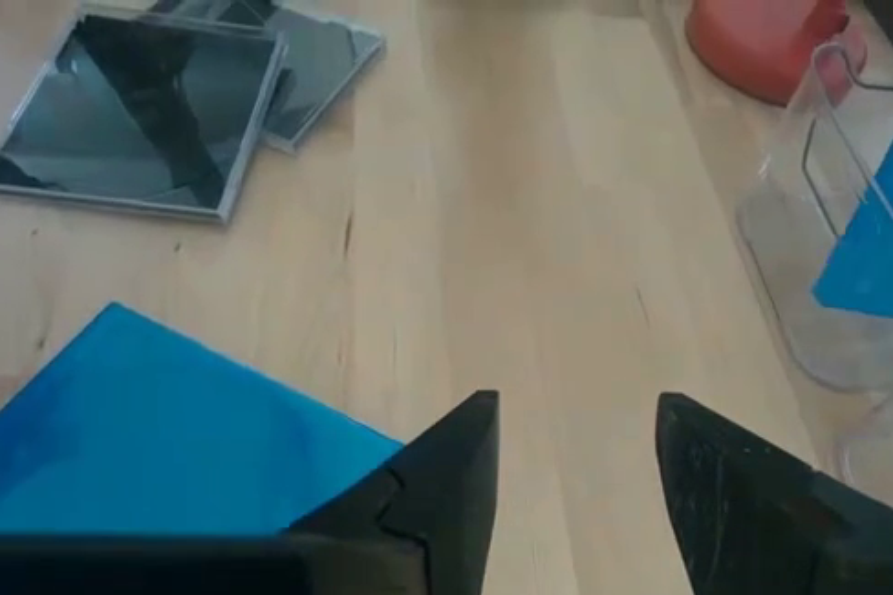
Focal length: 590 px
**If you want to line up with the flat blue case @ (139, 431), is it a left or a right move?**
Confirmed: left.

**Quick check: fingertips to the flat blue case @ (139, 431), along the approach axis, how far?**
Estimated 12.8 cm.

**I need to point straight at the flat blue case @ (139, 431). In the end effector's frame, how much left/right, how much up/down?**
It's 17.8 cm left and 7.5 cm down.

